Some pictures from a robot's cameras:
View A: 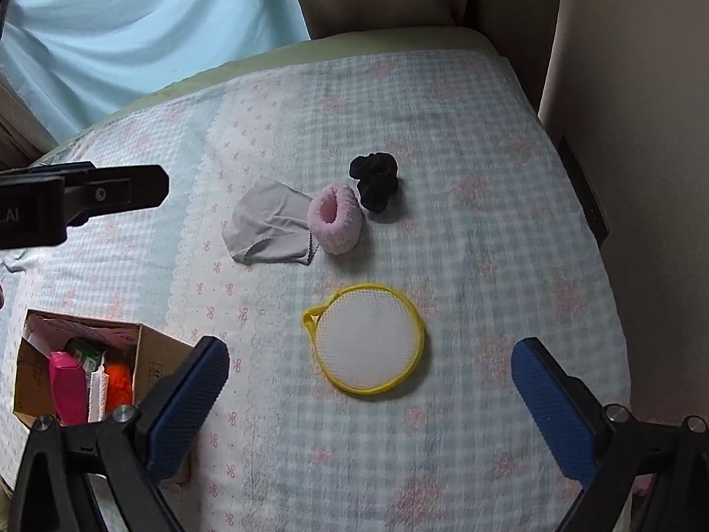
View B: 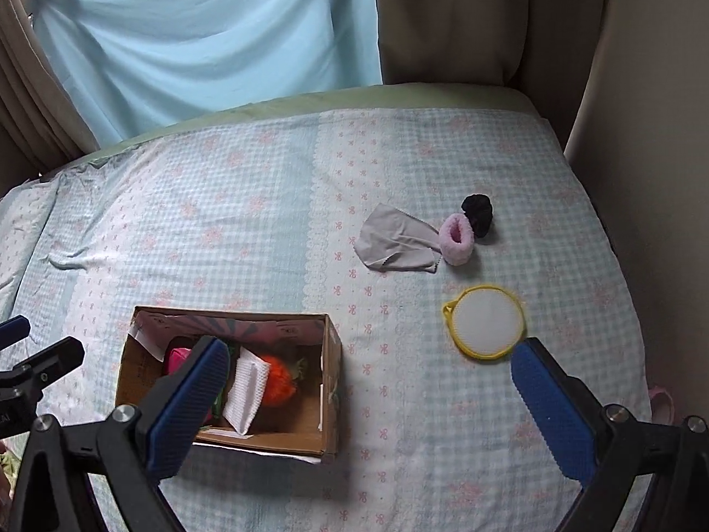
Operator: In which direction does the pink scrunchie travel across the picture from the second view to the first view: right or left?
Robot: left
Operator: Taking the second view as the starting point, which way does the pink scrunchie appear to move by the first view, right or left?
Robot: left
